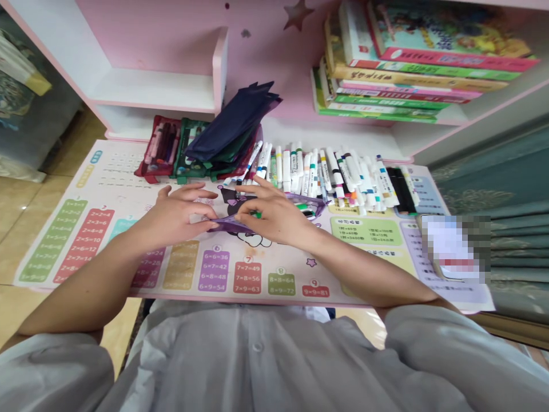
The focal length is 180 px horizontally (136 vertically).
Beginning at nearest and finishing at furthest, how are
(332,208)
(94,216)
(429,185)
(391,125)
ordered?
1. (94,216)
2. (332,208)
3. (429,185)
4. (391,125)

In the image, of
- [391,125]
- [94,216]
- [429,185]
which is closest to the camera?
[94,216]

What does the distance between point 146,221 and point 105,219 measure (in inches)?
7.31

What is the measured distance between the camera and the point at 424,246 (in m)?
0.483

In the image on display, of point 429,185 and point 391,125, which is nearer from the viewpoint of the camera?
point 429,185

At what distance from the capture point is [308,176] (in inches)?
15.58

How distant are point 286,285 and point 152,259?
241mm

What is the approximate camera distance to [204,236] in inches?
12.32

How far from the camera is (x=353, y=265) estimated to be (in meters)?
0.257

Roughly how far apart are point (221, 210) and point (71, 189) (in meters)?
0.309

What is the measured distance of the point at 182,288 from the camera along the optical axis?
0.869 feet

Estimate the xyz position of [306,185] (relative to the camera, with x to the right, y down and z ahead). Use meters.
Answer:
(0.061, -0.055, 0.388)

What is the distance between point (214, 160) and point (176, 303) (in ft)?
1.207

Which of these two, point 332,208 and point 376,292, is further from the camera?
point 332,208

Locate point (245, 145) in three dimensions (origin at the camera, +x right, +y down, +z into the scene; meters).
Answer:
(-0.057, -0.157, 0.345)

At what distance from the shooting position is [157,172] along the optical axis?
0.321 m

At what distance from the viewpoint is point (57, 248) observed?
8.84 inches

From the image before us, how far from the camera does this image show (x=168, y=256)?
27.9 centimetres

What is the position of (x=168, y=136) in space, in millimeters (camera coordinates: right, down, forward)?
(-234, -209, 356)

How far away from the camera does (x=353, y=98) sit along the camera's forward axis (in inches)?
12.67

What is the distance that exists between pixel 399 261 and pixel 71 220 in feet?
2.076

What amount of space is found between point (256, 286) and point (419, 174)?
528 millimetres

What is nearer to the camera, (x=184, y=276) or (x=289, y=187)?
(x=184, y=276)
